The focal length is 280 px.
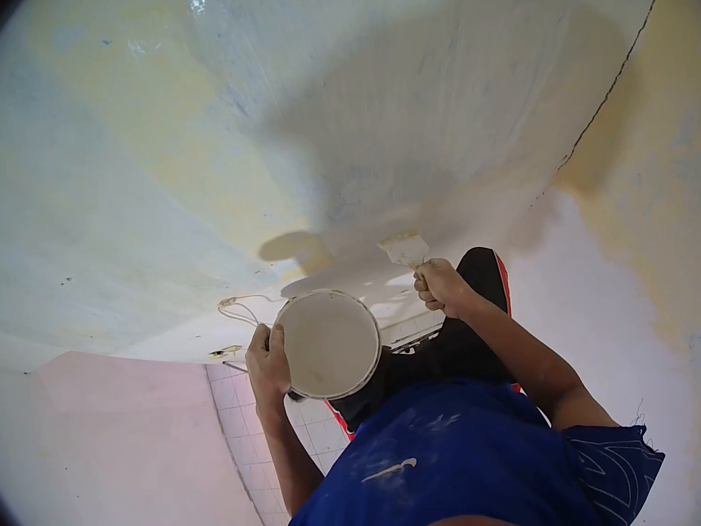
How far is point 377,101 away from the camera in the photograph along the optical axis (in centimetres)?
27.9

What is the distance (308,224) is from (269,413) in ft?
1.030

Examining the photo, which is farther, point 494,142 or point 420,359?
point 420,359

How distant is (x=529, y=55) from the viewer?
0.780 ft

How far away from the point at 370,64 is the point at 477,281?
1.956 feet

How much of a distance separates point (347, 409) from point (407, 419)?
220 mm

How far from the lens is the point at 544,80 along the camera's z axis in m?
0.280

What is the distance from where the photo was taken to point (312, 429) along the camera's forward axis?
2.320m

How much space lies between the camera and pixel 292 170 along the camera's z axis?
34.4cm

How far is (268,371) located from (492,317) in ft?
1.112

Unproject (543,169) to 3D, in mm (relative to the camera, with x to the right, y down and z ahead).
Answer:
(476, -235, 554)

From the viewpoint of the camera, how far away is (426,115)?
0.319 metres

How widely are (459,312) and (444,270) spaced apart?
7.0cm

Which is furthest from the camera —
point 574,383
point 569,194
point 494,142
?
point 569,194

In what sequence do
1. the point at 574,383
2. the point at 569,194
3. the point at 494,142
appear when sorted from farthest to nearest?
the point at 569,194 → the point at 494,142 → the point at 574,383

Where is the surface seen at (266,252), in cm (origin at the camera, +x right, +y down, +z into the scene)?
(-15.9, -1.9, 52.1)

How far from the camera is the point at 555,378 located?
11.71 inches

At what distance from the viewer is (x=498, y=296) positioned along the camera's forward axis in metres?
0.607

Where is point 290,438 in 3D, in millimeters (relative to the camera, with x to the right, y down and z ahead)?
(-98, 272, 374)

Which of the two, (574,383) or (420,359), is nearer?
(574,383)

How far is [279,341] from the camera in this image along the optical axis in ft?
1.395

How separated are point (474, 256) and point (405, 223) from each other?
26.3cm
